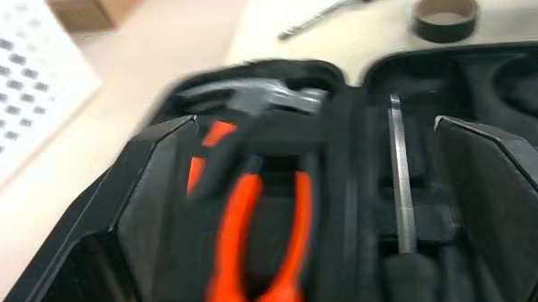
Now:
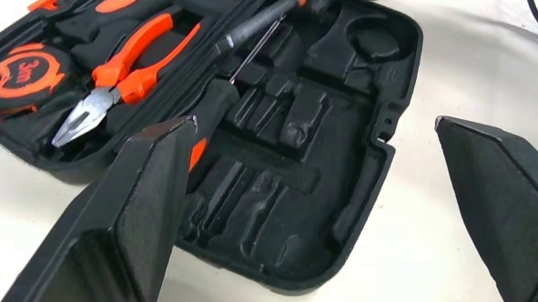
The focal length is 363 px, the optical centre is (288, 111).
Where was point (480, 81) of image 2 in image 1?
out of view
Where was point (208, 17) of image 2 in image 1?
[309, 155]
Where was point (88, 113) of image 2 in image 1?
out of view
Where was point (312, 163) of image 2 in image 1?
out of view
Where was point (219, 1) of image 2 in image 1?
[304, 124]
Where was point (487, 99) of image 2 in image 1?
out of view
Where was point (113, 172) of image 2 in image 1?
on the gripper
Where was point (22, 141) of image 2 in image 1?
out of view
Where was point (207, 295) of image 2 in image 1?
out of view
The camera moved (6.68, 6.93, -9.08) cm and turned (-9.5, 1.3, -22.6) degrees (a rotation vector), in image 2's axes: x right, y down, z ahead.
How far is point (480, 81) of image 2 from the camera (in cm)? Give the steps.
In image 1: out of view, so can't triangulate
Depth by eye ~ 30.1 cm
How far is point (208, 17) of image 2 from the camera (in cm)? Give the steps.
In image 1: (309, 155)
Lens distortion: small
With the camera's turn undone = (309, 155) rotated by (9.5, -1.3, 22.6) degrees = (294, 99)
Disparity in x = 294 - 208 = 86 px
Pixels from centre = 294 - 288 = 6 px
Depth = (focal length * move right - pixels from centre * move ahead) / disparity = (363 * 6.68 - 6 * (-9.08)) / 86 = (2424.84 - (-54.48)) / 86 = 2479.32 / 86 = 28.8 cm
